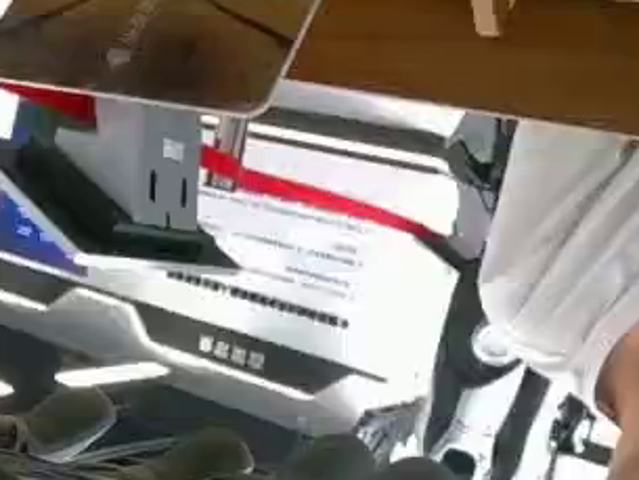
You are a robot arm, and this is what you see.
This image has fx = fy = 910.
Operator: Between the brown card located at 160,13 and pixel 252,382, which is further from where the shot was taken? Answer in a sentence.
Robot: Of pixel 252,382 and the brown card located at 160,13, the one sitting further away is pixel 252,382.
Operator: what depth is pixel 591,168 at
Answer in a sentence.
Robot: By my estimate, pixel 591,168 is 84.9 centimetres from the camera.
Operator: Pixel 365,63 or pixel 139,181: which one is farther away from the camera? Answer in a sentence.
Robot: As for pixel 365,63 and pixel 139,181, the farther away is pixel 139,181.
